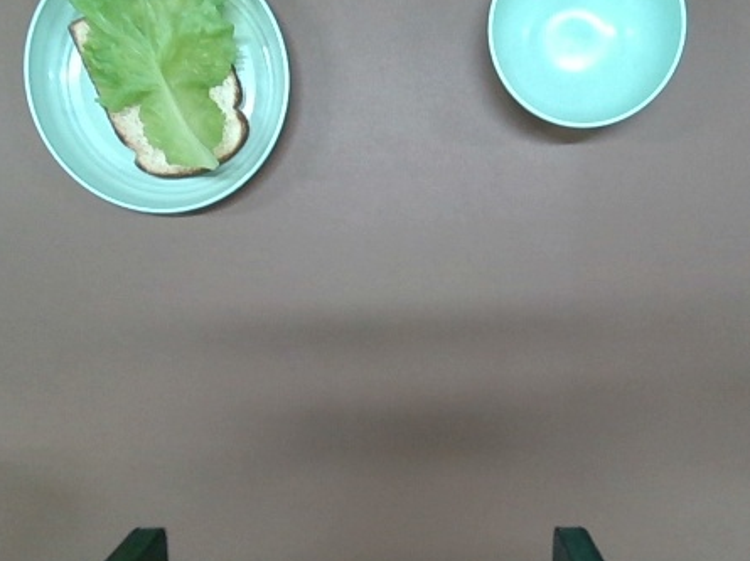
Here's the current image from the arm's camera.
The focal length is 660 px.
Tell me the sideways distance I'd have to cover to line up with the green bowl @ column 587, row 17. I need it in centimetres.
14.6 centimeters to the right
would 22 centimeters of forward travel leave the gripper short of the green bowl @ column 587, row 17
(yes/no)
yes
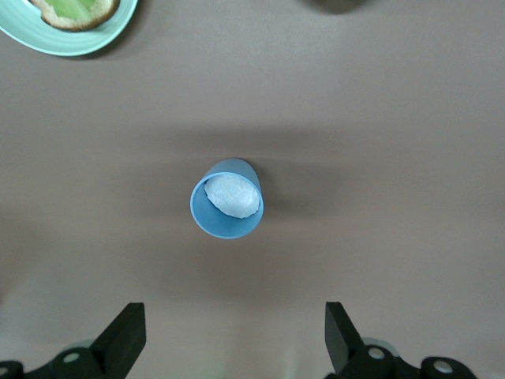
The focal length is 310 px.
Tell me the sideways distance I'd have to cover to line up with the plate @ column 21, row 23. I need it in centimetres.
25.5 centimeters to the left
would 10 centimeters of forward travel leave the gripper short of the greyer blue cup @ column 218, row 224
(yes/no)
yes
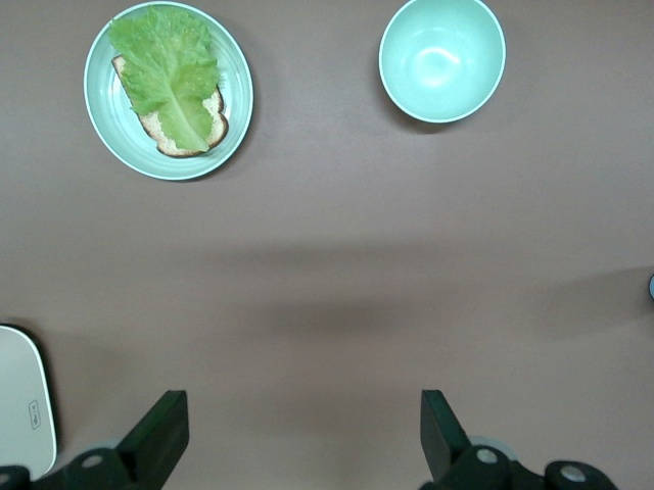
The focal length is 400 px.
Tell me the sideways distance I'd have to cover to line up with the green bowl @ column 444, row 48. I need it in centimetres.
14.1 centimeters to the right
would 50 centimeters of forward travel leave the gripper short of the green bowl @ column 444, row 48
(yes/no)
no
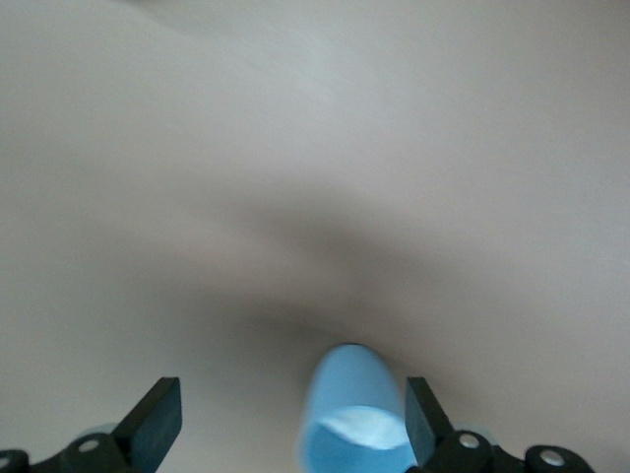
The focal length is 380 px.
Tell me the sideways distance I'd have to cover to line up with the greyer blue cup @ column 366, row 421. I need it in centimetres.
4.8 centimeters to the right
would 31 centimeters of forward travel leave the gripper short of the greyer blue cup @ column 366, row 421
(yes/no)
no
